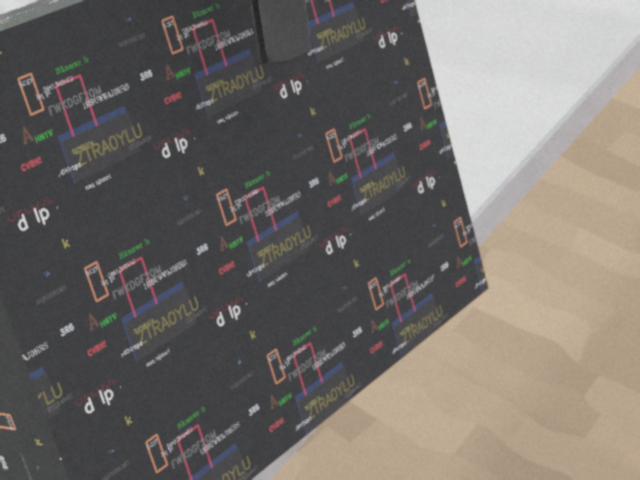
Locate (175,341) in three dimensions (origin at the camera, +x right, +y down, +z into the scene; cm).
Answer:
(-4.6, 3.2, 41.6)

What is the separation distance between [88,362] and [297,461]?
0.929 metres

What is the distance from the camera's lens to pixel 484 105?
0.690m

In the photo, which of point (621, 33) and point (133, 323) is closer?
point (133, 323)

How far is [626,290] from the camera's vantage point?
1464 millimetres

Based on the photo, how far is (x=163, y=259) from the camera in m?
0.412

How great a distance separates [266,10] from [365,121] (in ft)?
0.315

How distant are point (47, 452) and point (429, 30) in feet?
1.366

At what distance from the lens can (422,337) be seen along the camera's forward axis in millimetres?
511

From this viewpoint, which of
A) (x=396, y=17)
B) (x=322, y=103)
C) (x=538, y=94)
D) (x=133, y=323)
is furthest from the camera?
(x=538, y=94)

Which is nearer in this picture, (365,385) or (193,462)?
(193,462)

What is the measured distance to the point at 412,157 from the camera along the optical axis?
1.666 feet

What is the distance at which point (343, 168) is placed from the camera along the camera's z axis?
47.7 centimetres

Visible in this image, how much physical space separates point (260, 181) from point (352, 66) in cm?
6.5

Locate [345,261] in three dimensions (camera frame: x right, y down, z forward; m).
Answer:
(0.009, 0.008, 0.478)

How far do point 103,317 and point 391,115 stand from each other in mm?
156

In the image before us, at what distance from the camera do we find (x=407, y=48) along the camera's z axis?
1.660 feet

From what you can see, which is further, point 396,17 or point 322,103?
point 396,17

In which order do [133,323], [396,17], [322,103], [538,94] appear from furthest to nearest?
[538,94] → [396,17] → [322,103] → [133,323]

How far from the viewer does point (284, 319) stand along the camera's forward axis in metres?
0.453

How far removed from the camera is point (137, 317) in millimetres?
404

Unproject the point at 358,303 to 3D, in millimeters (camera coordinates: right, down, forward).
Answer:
(14, 23, 483)

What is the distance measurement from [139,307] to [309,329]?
7.9 centimetres
